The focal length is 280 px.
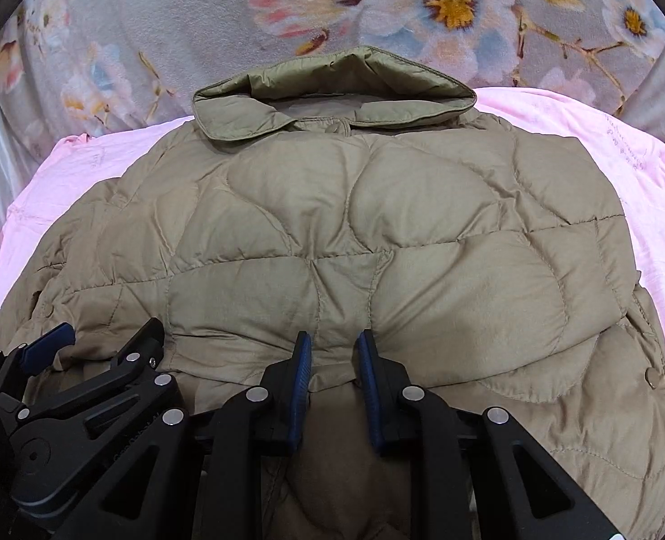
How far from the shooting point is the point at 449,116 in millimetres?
181

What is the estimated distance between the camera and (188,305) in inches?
4.77

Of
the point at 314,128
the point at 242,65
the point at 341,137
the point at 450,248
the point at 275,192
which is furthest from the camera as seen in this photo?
the point at 242,65

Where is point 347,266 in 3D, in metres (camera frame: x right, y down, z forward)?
(0.007, -0.002, 0.129)

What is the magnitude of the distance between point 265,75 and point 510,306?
0.905 feet

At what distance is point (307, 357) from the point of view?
0.102m

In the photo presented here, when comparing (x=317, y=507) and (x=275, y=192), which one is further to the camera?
(x=275, y=192)

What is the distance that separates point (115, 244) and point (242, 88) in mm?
192

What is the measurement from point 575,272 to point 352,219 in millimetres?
123

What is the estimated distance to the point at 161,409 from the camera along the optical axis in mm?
73

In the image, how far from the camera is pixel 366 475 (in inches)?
3.20

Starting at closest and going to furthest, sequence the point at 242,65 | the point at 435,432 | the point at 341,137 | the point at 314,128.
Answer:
the point at 435,432, the point at 341,137, the point at 314,128, the point at 242,65

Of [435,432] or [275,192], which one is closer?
[435,432]

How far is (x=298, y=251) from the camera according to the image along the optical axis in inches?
5.32

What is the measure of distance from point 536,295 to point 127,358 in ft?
0.590

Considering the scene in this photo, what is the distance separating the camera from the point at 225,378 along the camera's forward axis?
0.328 ft

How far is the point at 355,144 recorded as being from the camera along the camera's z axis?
173 mm

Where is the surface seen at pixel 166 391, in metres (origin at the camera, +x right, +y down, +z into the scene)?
(-0.058, 0.042, 0.077)

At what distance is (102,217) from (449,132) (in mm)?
314

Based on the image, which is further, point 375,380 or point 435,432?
point 375,380

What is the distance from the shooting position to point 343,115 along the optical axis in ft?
0.678

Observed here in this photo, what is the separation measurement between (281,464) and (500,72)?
0.472 metres

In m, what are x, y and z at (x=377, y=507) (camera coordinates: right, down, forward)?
(0.016, 0.085, 0.072)
